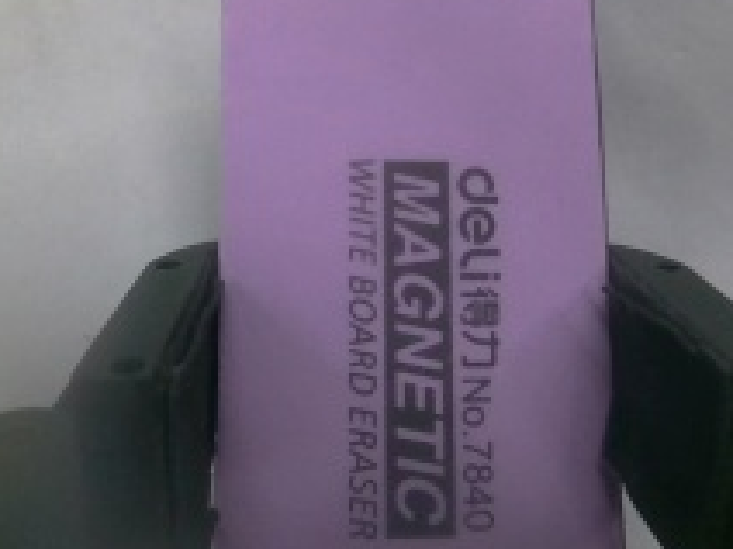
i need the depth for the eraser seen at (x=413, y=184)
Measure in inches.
3
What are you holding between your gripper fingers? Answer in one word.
Eraser
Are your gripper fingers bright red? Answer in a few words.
No, they are dark.
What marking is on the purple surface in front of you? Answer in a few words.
Dark printed lettering
